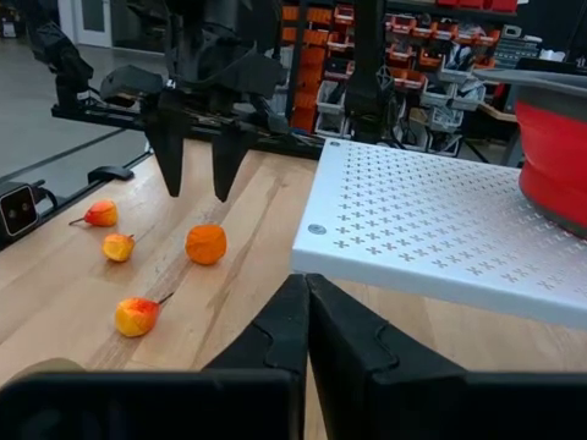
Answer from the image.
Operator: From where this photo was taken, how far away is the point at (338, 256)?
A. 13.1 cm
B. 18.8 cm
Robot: B.
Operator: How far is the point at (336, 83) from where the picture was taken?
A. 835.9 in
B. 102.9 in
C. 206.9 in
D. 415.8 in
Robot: B.
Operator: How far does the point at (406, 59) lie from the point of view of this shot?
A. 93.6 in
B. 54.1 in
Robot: A.
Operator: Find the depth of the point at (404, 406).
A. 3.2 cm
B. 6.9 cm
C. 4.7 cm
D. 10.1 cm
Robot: C.
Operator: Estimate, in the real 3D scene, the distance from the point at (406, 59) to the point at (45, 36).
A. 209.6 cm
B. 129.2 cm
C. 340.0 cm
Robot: A.
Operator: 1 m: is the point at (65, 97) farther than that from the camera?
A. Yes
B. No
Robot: B.
